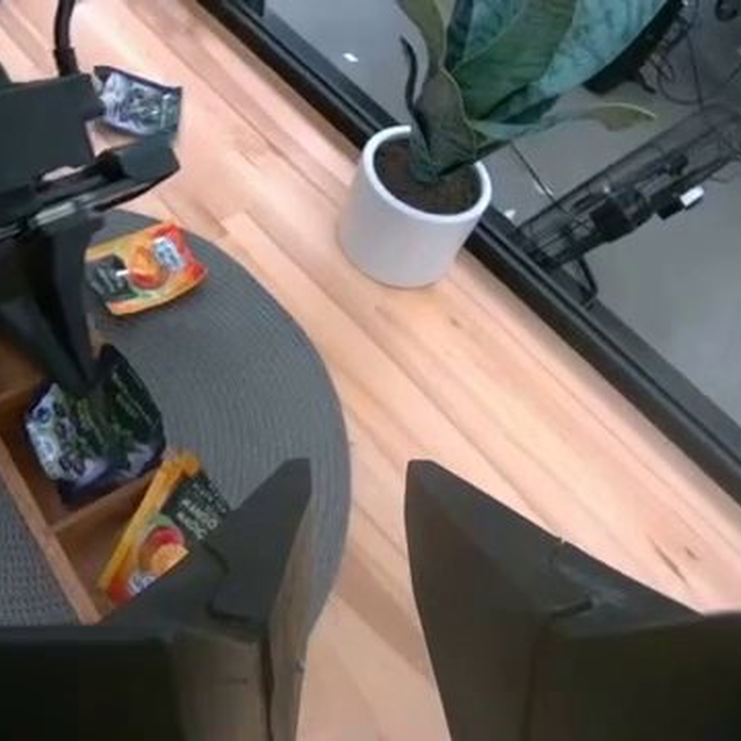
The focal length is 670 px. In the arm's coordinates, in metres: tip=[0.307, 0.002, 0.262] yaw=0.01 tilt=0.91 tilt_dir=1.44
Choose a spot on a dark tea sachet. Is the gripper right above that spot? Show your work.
Dark tea sachet: pixel (93, 420)
Going straight down, the gripper lands at: (227, 678)
Error right in the picture ≈ -0.080 m
Error up in the picture ≈ 0.115 m
Picture right, in the arm's axes = (cos(yaw), sin(yaw)) = (cos(0.01), sin(0.01)) = (1.000, 0.010)
Picture up, in the arm's axes = (-sin(yaw), cos(yaw)) = (-0.010, 1.000)
Move = error right × picture right + error up × picture up = -0.080 × (1.000, 0.010) + 0.115 × (-0.010, 1.000) = (-0.081, 0.114) m
New position = tip + move = (0.307, 0.002) + (-0.081, 0.114) = (0.226, 0.116) m
Distance to move = √((-0.081)² + 0.114²) = 0.140 m
Lined up (within 0.02 m)? 0.140 ≥ 0.02, so no
